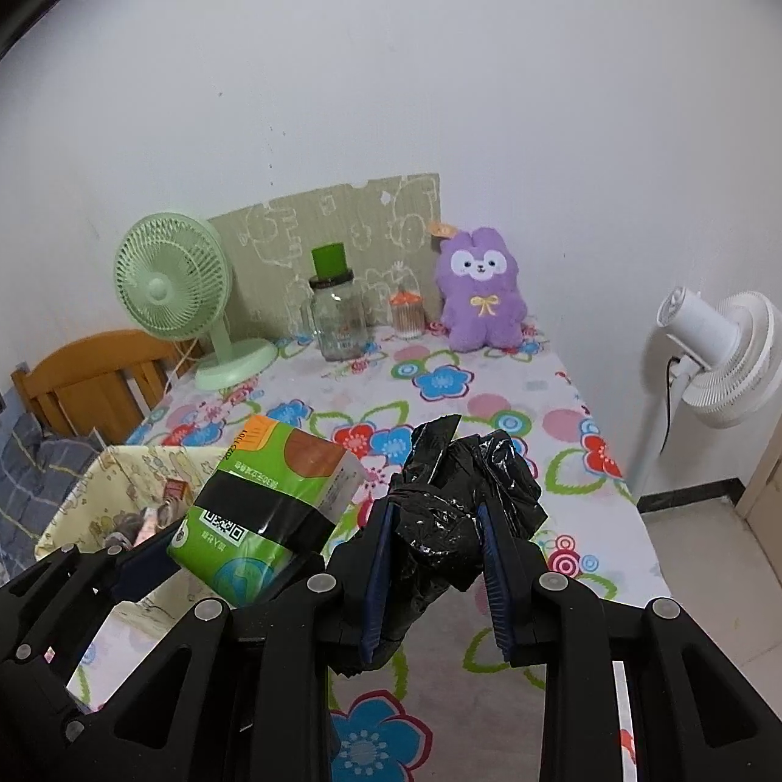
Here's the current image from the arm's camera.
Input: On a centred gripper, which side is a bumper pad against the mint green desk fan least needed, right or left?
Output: right
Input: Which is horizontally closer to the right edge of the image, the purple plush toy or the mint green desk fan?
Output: the purple plush toy
